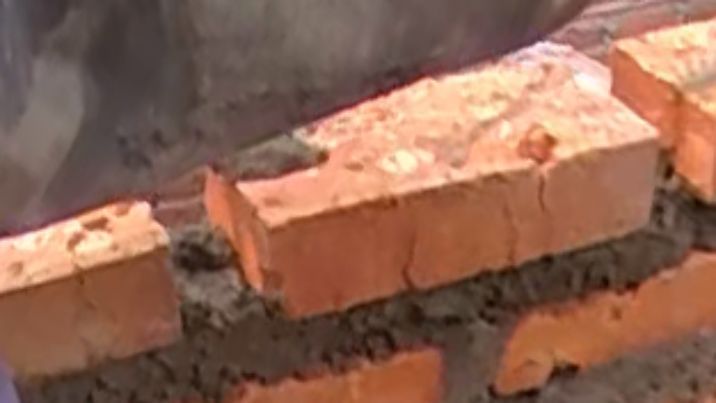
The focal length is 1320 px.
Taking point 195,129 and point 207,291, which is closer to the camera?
point 195,129

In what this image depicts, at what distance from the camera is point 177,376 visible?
0.48 meters

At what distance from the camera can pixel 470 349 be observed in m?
0.54

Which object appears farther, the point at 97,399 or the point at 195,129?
the point at 97,399

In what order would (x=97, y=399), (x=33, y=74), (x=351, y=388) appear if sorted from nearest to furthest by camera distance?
(x=33, y=74)
(x=97, y=399)
(x=351, y=388)

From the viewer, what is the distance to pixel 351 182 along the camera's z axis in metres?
0.49

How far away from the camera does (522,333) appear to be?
0.54 metres

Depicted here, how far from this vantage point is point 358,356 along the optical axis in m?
0.51

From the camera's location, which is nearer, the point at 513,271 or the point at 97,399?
the point at 97,399

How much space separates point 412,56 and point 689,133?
0.24 meters

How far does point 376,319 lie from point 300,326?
3.2 centimetres

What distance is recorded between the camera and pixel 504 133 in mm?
528

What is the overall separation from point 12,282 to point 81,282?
2.2 cm

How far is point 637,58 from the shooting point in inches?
23.83

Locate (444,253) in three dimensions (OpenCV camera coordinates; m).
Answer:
(0.033, 0.020, 0.501)

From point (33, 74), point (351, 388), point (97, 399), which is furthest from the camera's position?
point (351, 388)

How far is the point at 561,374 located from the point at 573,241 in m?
0.07

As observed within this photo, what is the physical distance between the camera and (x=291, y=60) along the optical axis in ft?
1.11

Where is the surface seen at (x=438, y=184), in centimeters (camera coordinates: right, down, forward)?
(3.0, -0.6, 48.9)

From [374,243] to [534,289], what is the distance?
8.4 cm

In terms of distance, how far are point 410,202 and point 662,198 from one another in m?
0.14

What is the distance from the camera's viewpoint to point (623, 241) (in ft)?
1.79

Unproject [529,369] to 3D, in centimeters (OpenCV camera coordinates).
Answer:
(7.2, 7.1, 55.4)
